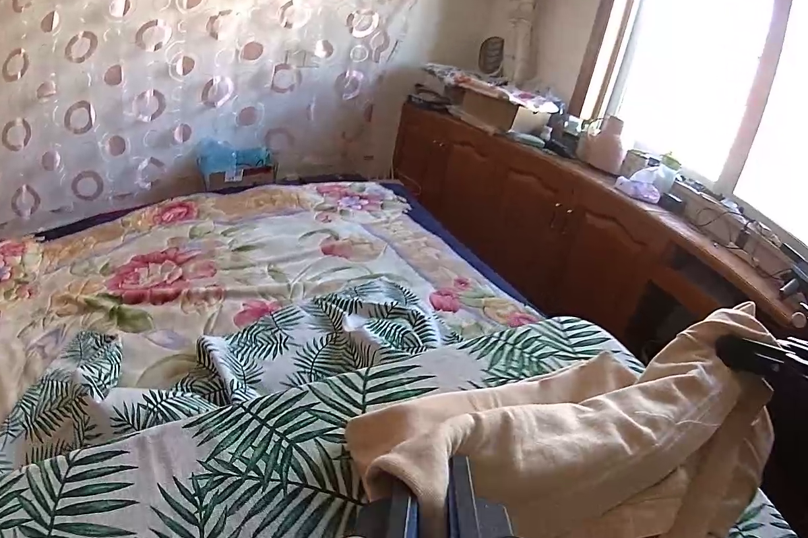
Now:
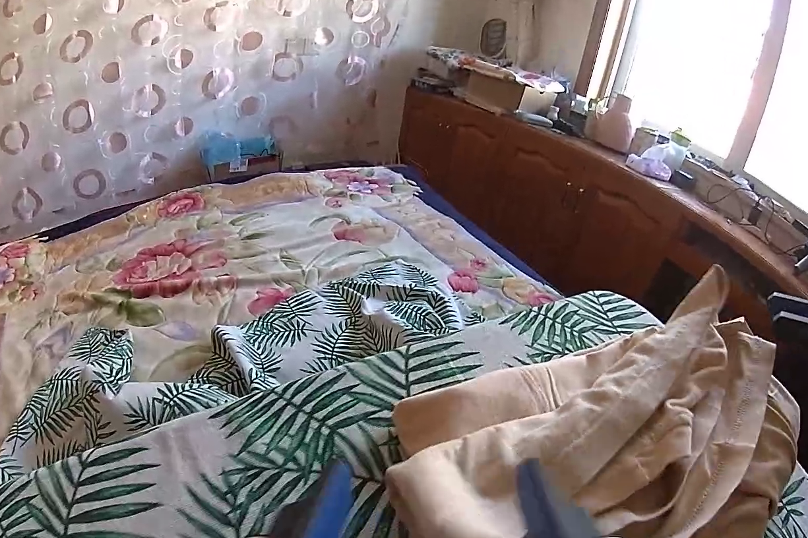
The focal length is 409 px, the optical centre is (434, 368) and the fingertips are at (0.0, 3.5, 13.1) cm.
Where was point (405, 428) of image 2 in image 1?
[355, 445]
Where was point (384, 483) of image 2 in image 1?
[334, 494]
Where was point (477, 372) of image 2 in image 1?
[429, 395]
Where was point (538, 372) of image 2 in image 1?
[485, 396]
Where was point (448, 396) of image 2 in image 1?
[393, 416]
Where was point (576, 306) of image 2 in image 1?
[538, 332]
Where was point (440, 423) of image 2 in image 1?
[386, 441]
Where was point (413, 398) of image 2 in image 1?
[364, 417]
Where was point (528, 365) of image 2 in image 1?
[480, 389]
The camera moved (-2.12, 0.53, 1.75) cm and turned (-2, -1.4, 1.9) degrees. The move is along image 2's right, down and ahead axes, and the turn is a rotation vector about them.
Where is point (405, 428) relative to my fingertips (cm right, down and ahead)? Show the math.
Same point in image 1: (355, 445)
Lens distortion: small
With the camera's turn undone = (355, 445) rotated by (2, 1.4, -1.9) degrees = (368, 432)
Parallax in x = 368 - 405 = -37 px
Pixels from centre = 368 - 434 = -66 px
Depth = (focal length · move right - pixels from centre · move ahead) / parallax = (409 · (-2.12) - (-66) · 1.75) / (-37) = (-867.08 - (-115.5)) / (-37) = -751.58 / (-37) = 20.3 cm
Right of the camera = (x - centre x) · depth / focal length = (405 - 434) · 20.3 / 409 = -1.4 cm
Down from the camera = (y - centre y) · depth / focal length = (428 - 368) · 20.3 / 409 = 3.0 cm
From the fingertips = (right, down, depth) - fingertips = (-1.4, 3.0, 20.3) - (0.0, 3.5, 13.1) = (-1.4, -0.5, 7.2) cm
Would the fingertips close on that exact spot? no
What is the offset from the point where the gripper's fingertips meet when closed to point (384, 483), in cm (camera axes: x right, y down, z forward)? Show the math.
Same point in image 1: (334, 494)
Lens distortion: too large to triangulate
Depth by eye ≈ 18.3 cm
Right of the camera ≈ -2.3 cm
Down from the camera ≈ 5.3 cm
From the fingertips = (right, down, depth) - fingertips = (-2.3, 5.3, 18.3) - (0.0, 3.5, 13.1) = (-2.3, 1.8, 5.2) cm
Would the fingertips close on that exact spot? no
